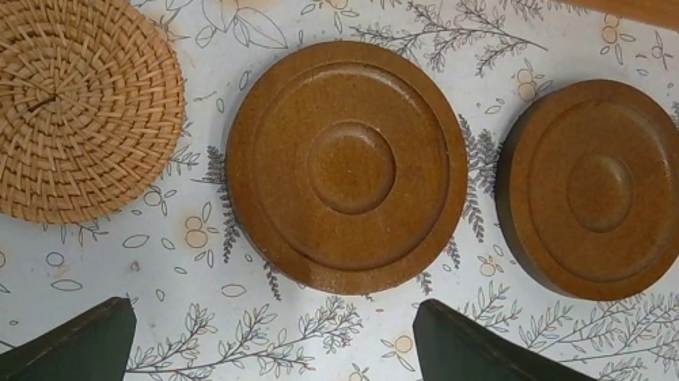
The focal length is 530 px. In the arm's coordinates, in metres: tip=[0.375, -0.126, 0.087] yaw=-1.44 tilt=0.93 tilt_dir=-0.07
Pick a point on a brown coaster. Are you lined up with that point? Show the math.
Brown coaster: pixel (346, 159)
Going straight down, the gripper lands at: (229, 293)
Offset right in the picture ≈ 0.051 m
Offset up in the picture ≈ 0.058 m
Picture right, in the arm's axes = (cos(yaw), sin(yaw)) = (cos(-1.44), sin(-1.44)) = (0.130, -0.991)
Picture up, in the arm's axes = (-sin(yaw), cos(yaw)) = (0.991, 0.130)
Move = offset right × picture right + offset up × picture up = 0.051 × (0.130, -0.991) + 0.058 × (0.991, 0.130) = (0.064, -0.043) m
Target = tip + move = (0.375, -0.126) + (0.064, -0.043) = (0.439, -0.169) m
Distance to move = √(0.064² + (-0.043)²) = 0.077 m
Lined up (within 0.02 m)? 0.077 ≥ 0.02, so no
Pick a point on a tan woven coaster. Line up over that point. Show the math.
Tan woven coaster: pixel (45, 88)
Going straight down, the gripper lands at: (229, 293)
Offset right in the picture ≈ -0.072 m
Offset up in the picture ≈ 0.080 m
Picture right, in the arm's axes = (cos(yaw), sin(yaw)) = (cos(-1.44), sin(-1.44)) = (0.130, -0.991)
Picture up, in the arm's axes = (-sin(yaw), cos(yaw)) = (0.991, 0.130)
Move = offset right × picture right + offset up × picture up = -0.072 × (0.130, -0.991) + 0.080 × (0.991, 0.130) = (0.070, 0.082) m
Target = tip + move = (0.375, -0.126) + (0.070, 0.082) = (0.445, -0.044) m
Distance to move = √(0.070² + 0.082²) = 0.108 m
Lined up before the move (within 0.02 m)? 0.108 ≥ 0.02, so no
